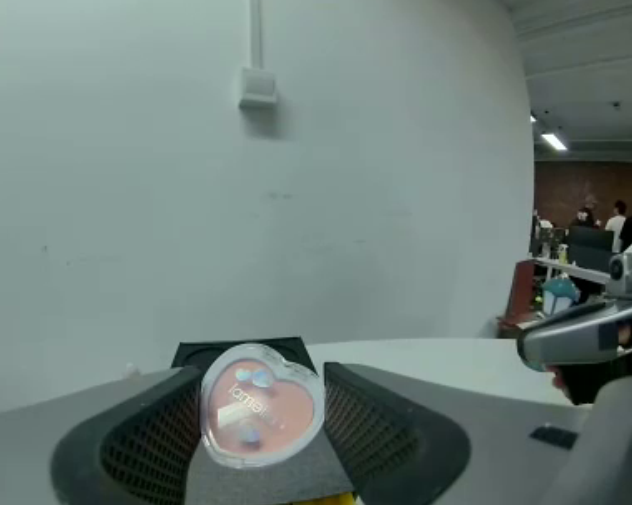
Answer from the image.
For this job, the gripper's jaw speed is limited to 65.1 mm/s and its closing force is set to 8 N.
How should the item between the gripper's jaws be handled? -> It should be held with gentle, even pressure so that its clear casing does not crack.
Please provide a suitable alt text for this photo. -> A gripper's dark jaws hold a pink, heart-shaped item in front of a plain white wall.
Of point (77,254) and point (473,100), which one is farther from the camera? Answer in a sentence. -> It's point (473,100).
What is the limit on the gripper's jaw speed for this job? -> 65.1 mm/s
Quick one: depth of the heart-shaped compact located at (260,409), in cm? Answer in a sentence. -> It's roughly 9.8 centimetres from the lens.
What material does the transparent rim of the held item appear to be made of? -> It appears to be made of clear plastic.
